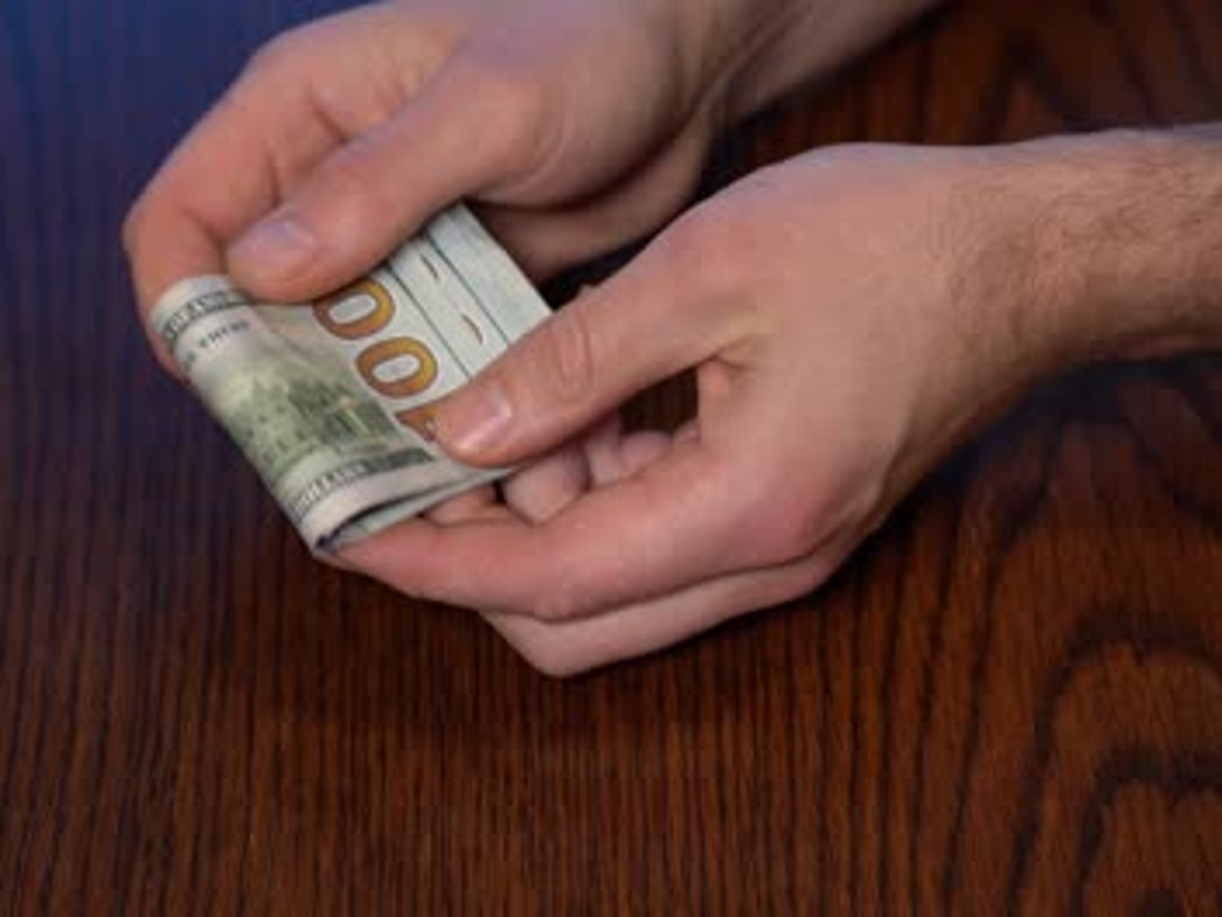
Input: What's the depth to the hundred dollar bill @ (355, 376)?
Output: approximately 59.8 cm
